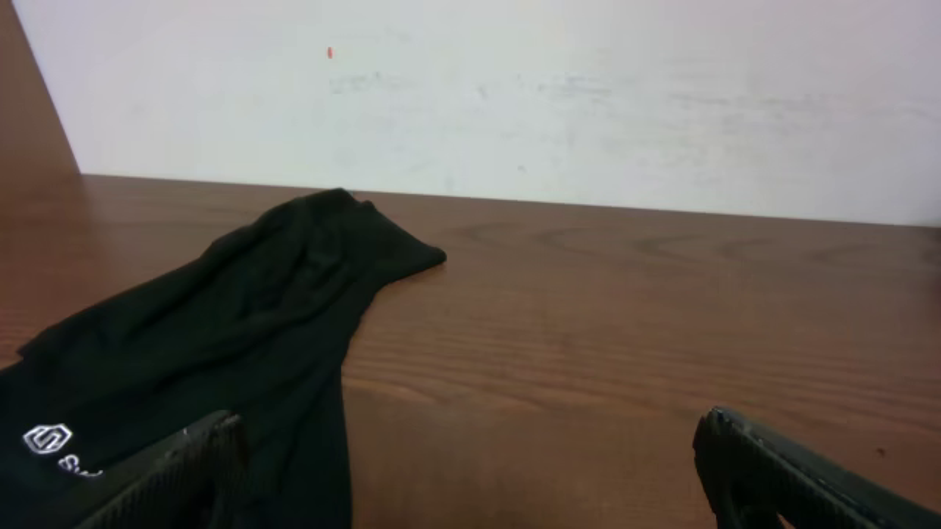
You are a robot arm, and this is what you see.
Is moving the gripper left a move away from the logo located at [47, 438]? no
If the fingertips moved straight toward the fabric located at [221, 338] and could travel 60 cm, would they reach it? yes
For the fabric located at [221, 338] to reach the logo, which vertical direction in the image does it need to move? down
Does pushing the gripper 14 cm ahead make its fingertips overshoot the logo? yes
